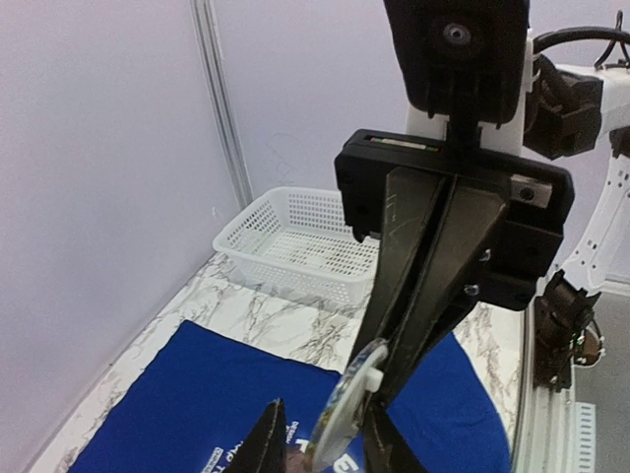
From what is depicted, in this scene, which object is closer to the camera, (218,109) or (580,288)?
(580,288)

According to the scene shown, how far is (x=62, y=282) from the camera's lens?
1.524ft

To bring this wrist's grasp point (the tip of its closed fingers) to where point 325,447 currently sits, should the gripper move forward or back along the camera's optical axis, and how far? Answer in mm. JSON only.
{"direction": "back", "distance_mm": 18}

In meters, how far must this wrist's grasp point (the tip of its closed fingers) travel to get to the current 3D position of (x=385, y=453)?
0.03

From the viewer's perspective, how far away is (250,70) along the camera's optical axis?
2.195 ft

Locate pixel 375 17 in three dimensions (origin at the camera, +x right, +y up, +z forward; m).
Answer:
(0.097, 0.404, 0.496)

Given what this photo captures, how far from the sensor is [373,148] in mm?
133

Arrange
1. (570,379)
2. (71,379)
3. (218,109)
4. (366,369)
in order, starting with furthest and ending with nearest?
(218,109), (71,379), (570,379), (366,369)

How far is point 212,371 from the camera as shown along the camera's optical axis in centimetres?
52.5

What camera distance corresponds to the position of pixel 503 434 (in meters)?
0.36

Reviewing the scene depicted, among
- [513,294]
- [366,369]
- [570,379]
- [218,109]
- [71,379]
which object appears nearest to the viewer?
[366,369]

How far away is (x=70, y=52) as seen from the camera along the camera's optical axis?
388 millimetres

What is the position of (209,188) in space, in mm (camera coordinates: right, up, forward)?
(-275, 133, 778)

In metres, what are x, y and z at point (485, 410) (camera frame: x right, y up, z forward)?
(0.238, -0.241, 0.398)

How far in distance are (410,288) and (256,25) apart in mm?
706

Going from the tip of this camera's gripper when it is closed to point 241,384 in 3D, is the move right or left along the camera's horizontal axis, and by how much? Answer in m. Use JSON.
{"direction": "left", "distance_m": 0.131}

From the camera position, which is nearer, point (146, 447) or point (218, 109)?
point (146, 447)

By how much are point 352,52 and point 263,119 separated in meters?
0.28

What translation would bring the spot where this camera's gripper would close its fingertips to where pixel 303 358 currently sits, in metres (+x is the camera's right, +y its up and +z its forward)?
(-0.031, -0.140, 0.442)

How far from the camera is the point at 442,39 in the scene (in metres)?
0.07

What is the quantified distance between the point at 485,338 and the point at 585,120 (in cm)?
43.7

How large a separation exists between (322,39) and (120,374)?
760 millimetres

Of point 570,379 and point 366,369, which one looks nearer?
point 366,369

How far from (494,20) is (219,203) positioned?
0.82 meters

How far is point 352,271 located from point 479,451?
42.9 cm

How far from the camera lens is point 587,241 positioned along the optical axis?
354 millimetres

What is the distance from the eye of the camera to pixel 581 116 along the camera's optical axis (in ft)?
0.52
